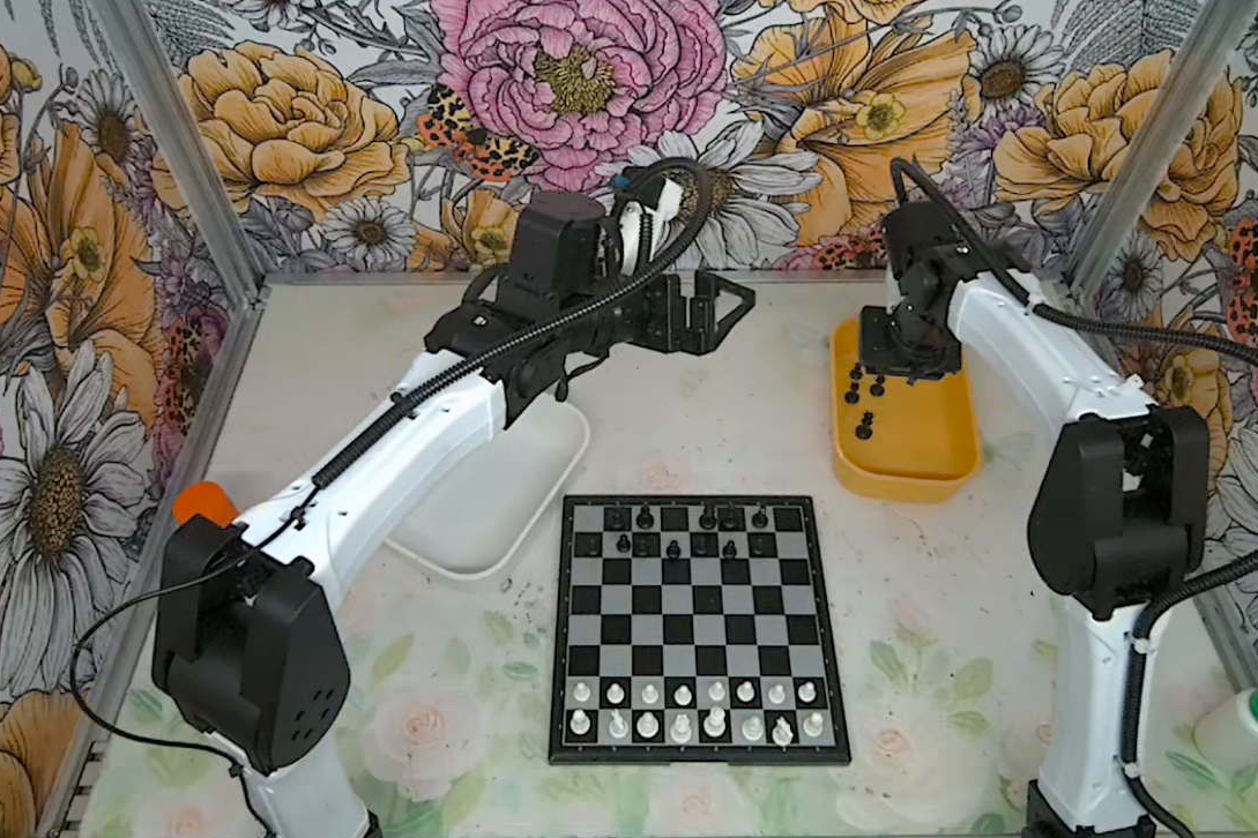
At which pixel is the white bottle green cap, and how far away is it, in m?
(1248, 728), 0.766 m
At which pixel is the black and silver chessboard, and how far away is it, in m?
(690, 629), 0.894 m
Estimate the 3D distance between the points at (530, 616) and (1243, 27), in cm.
100.6
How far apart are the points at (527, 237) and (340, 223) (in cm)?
69.7
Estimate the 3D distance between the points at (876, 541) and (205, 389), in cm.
88.9
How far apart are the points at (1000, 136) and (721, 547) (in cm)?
63.8
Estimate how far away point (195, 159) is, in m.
1.105
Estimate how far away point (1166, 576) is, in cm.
58.5
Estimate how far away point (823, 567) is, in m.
0.947
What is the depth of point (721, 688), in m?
0.845
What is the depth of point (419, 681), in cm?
87.9
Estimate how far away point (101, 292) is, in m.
0.945
